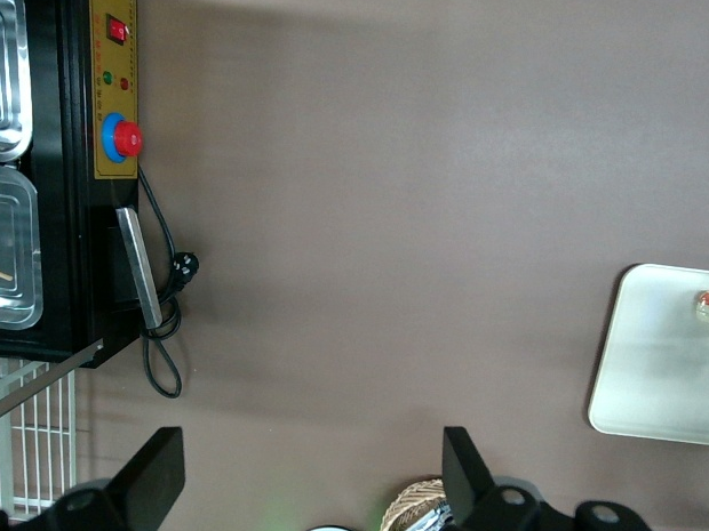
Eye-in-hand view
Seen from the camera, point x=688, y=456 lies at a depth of 65 cm.
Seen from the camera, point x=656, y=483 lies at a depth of 66 cm.
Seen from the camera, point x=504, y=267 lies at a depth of 60 cm.
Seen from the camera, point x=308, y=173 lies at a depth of 59 cm.
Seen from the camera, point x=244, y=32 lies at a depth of 56 cm.
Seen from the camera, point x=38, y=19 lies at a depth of 43 cm.
